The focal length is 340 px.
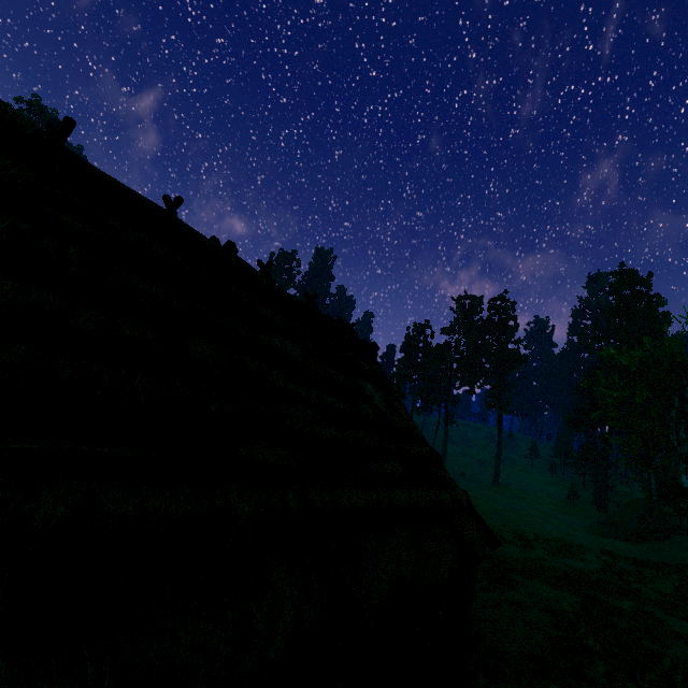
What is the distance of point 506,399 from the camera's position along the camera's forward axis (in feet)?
204

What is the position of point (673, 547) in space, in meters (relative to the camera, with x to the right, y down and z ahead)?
(29.86, 18.46, 31.17)

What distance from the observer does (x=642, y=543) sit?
33406mm

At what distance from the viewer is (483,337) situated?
66.1m

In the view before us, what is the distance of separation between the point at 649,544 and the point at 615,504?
34.5m

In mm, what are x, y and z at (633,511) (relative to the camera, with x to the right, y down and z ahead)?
(30529, 17615, 36250)

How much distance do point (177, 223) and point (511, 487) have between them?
6966 cm

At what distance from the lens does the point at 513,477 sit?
235 feet

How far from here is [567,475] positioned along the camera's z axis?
76.7 metres

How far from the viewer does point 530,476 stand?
73.8 metres

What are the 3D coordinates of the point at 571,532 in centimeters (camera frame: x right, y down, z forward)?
(2315, 1921, 3503)

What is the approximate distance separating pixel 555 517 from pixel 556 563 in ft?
85.2

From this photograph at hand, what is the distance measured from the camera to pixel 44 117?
73.4 meters

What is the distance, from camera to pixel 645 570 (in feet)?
79.1

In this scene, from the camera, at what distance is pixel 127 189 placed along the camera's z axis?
528 cm
